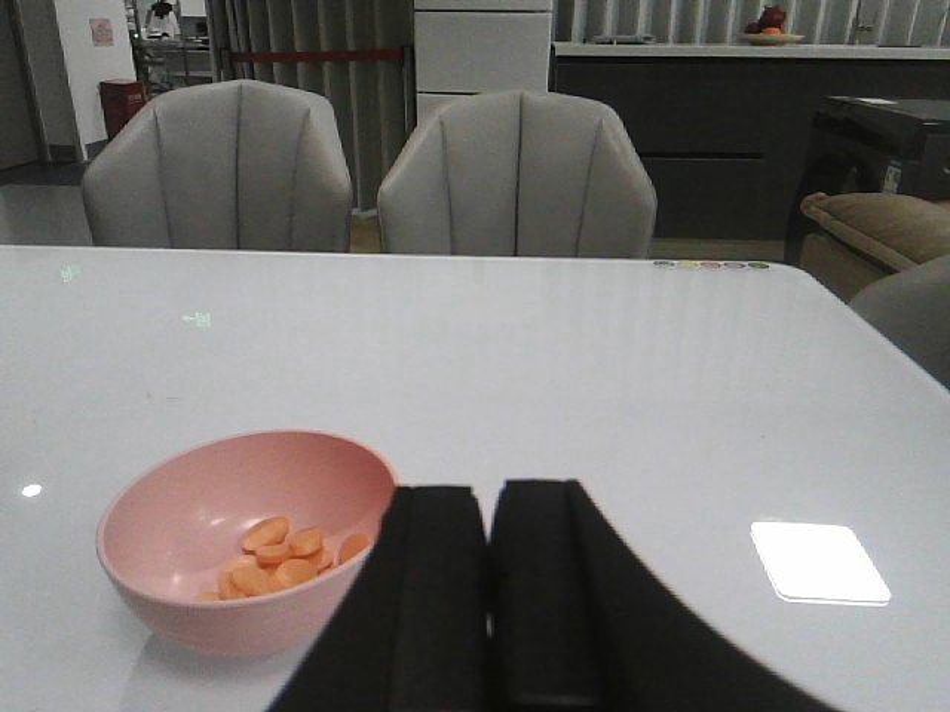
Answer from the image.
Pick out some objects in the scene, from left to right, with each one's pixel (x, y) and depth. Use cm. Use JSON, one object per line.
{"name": "pink bowl", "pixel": [164, 540], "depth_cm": 36.9}
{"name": "orange carrot slice", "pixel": [227, 589], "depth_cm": 35.3}
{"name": "gray chair", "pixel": [238, 163], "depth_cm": 130.2}
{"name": "orange carrot slice", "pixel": [251, 580], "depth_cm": 35.5}
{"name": "orange carrot slice", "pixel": [269, 555], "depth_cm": 37.6}
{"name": "orange carrot slice", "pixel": [273, 530], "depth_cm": 39.7}
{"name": "orange carrot slice", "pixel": [294, 571], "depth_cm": 36.6}
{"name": "orange carrot slice", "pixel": [308, 542], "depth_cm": 38.7}
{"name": "orange carrot slice", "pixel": [322, 559], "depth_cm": 38.0}
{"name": "orange carrot slice", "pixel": [354, 545], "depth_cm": 38.3}
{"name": "gray chair", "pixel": [524, 174], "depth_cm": 126.2}
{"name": "fruit plate", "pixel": [759, 39], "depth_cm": 267.3}
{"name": "brown cushion", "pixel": [824, 257], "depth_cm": 144.4}
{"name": "brown cushion", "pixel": [898, 232], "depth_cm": 127.0}
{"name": "gray chair", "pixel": [910, 307], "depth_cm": 69.7}

